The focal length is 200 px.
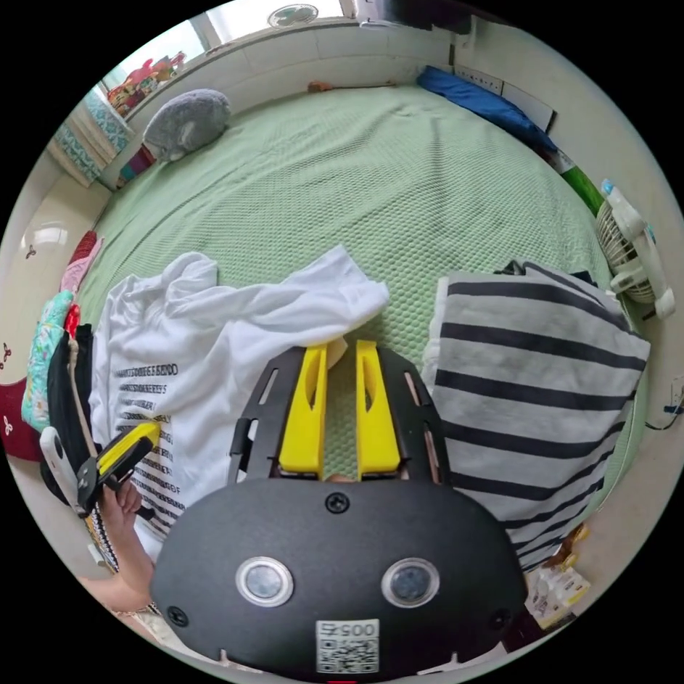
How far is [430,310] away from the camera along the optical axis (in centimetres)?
16.6

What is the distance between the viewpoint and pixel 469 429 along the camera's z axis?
10.9 centimetres

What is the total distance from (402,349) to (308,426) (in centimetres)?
11.3

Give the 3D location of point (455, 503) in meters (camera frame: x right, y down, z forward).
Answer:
(0.032, 0.045, 0.039)

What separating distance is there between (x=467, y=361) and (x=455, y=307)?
40mm

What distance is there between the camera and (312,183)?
22.8 cm

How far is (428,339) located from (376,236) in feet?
0.386

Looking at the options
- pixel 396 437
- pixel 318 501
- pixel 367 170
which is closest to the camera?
pixel 318 501

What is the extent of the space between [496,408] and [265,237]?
277 mm

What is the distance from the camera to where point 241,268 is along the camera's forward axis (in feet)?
0.677

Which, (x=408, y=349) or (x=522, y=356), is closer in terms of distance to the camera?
(x=522, y=356)

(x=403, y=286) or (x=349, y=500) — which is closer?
(x=349, y=500)

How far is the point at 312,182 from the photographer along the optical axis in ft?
0.750

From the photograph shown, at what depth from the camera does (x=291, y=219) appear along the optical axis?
8.39 inches

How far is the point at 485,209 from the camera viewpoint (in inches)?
7.72

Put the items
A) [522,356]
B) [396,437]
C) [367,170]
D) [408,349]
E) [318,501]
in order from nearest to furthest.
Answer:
[318,501], [396,437], [522,356], [408,349], [367,170]

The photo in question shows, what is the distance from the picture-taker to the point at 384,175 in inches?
8.58

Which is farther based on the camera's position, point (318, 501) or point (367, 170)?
point (367, 170)

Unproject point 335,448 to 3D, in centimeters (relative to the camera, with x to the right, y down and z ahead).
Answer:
(-0.6, 8.9, 15.4)

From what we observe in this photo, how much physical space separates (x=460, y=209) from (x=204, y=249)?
0.348 metres

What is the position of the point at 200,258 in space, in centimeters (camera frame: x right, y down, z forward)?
(-18.7, -11.2, 21.6)

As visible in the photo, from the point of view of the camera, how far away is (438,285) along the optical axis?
160 millimetres

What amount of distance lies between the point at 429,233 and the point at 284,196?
7.62 inches
